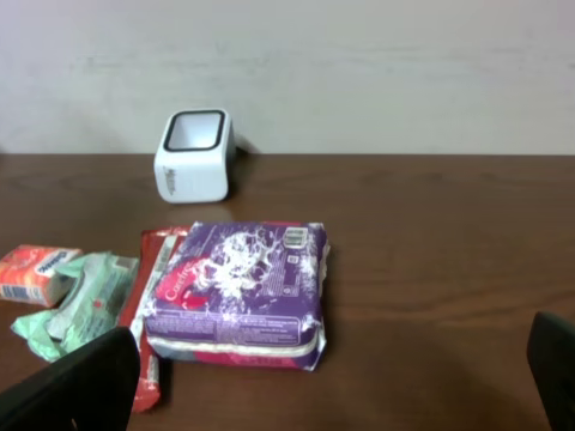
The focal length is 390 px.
**Is the gripper's right side, from the camera's view, the side facing the teal packet at (56, 329)?**
No.

**To drag the white scanner away from the teal packet at (56, 329), should I pull it leftward in the picture?**
No.

**If the image is read out row by row starting from the top, is the teal packet at (56, 329) reached before the white scanner?**
No.

**To spot the orange box at (19, 280) near the end of an edge-to-edge sweep of the photo, should the sweep begin at the left or right edge?**
Right.

**Which side of the orange box at (19, 280) would you tap to send it away from the middle of the picture, right or left?**
Right.

**If they were exactly equal in size, which would fill less of the frame: the teal packet at (56, 329) or the white scanner?**
The white scanner.

